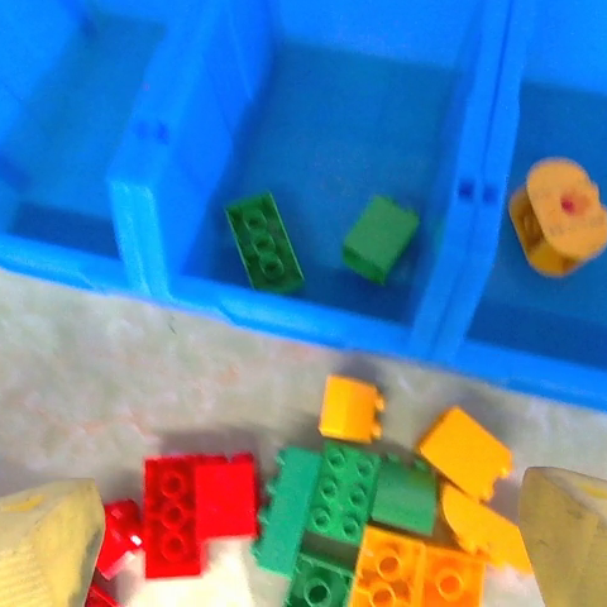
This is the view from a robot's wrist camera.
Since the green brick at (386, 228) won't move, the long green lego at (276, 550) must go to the right in the image to meet it.
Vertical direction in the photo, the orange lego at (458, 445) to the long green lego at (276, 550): down.
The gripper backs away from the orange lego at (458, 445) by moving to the left.
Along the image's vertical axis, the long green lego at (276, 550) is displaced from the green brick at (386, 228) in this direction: down.
